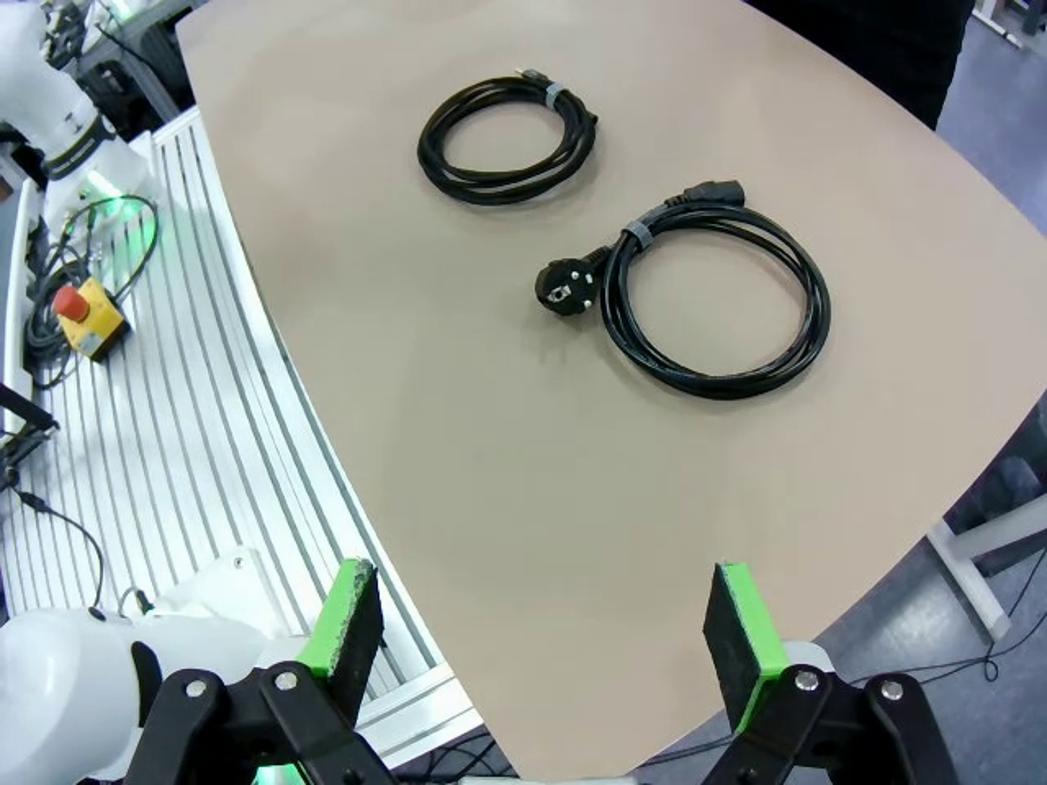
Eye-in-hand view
### The plug seen at column 568, row 282: how wide in centimeters?
4.3 cm

### The plug seen at column 568, row 282 is how far from the camera in centimeters?
37.6 cm

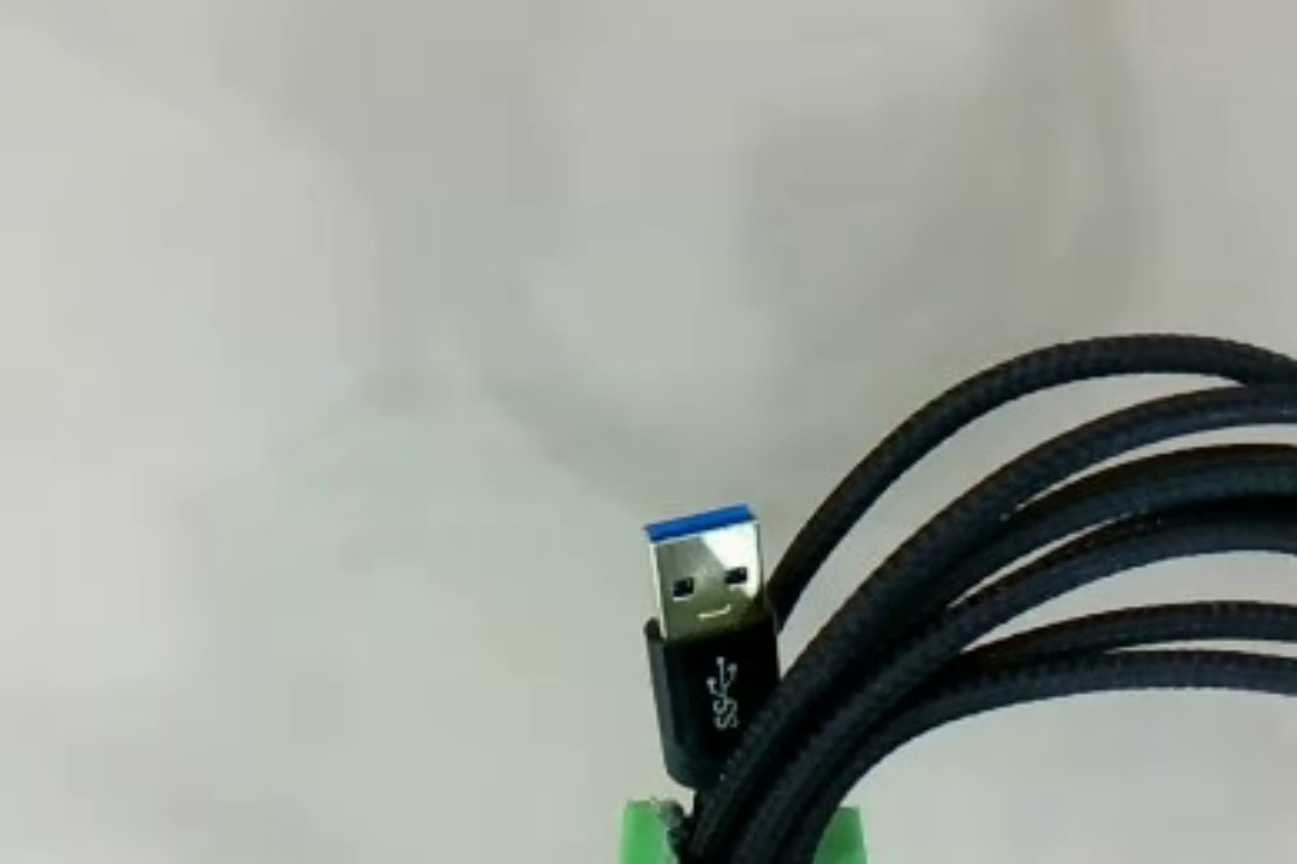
### The USB plug: how wide in centimeters?
1.3 cm

### The USB plug is how far from the camera in centimeters?
12.8 cm

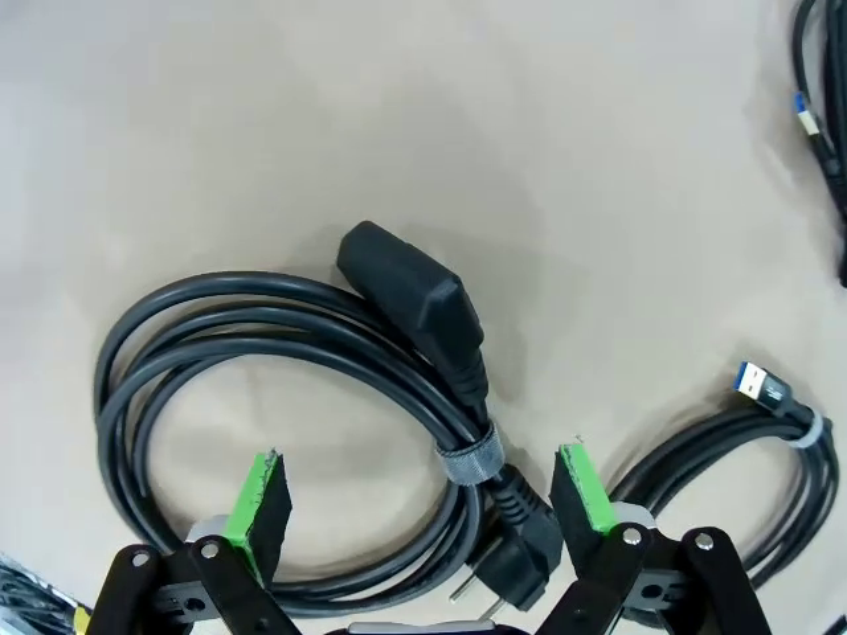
### The plug seen at column 416, row 291 is how far from the camera in centimeters?
10.9 cm

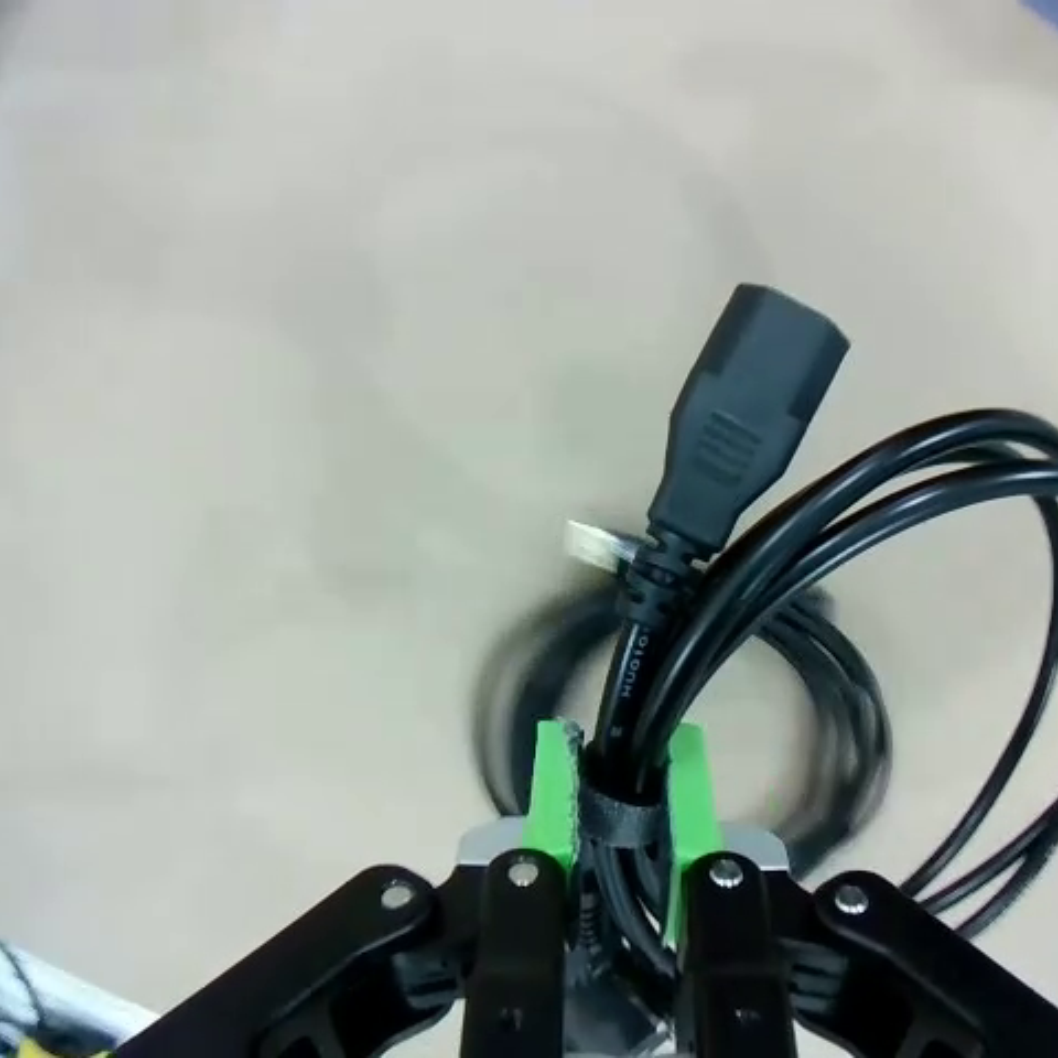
### The plug seen at column 765, row 364 is how far from the camera in centimeters?
11.9 cm

